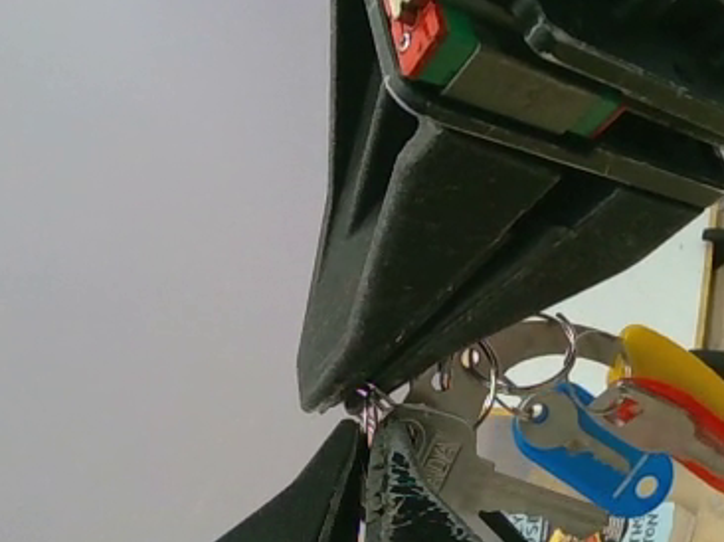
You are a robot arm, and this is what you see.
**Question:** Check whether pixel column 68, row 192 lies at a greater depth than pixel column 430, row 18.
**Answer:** yes

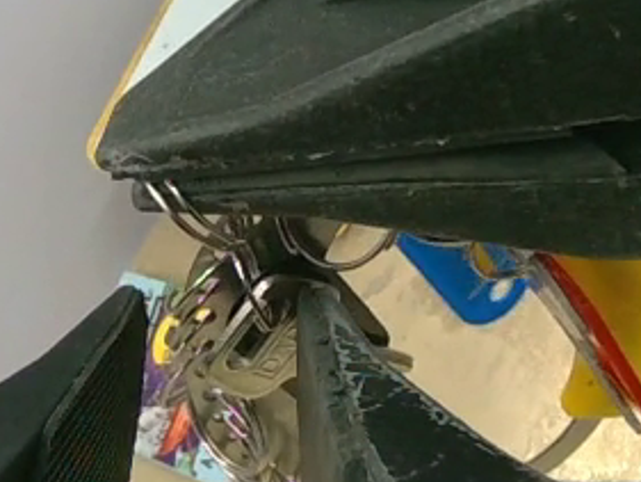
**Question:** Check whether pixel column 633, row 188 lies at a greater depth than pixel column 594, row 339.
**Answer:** no

